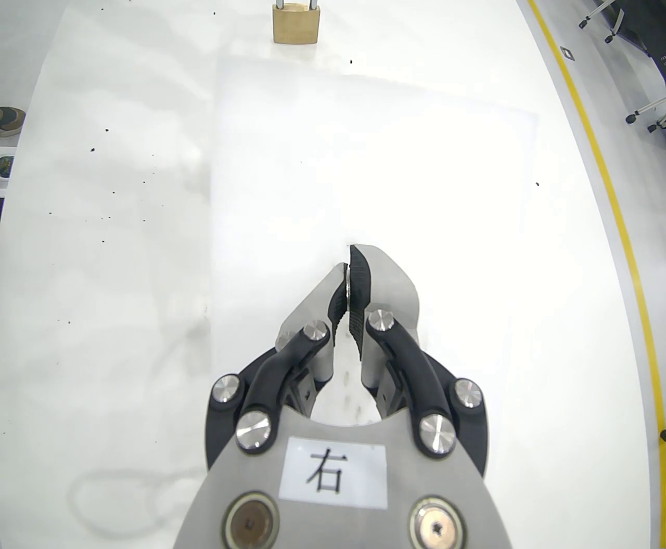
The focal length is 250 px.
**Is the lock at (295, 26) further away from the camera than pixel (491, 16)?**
No.

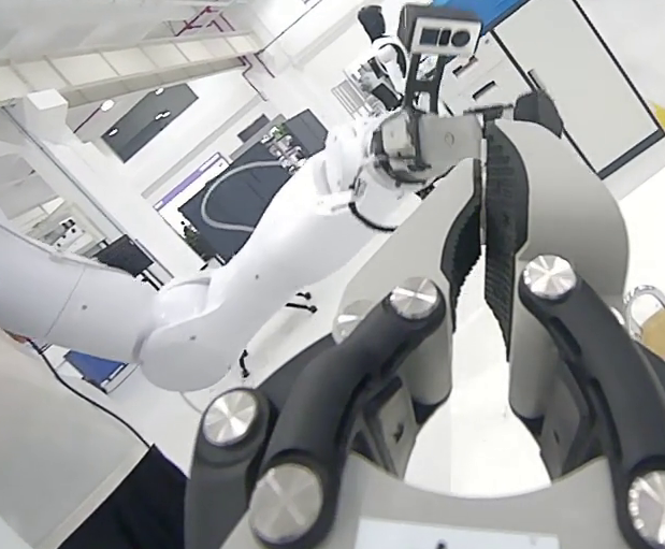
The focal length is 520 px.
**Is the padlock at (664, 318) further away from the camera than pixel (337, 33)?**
No.

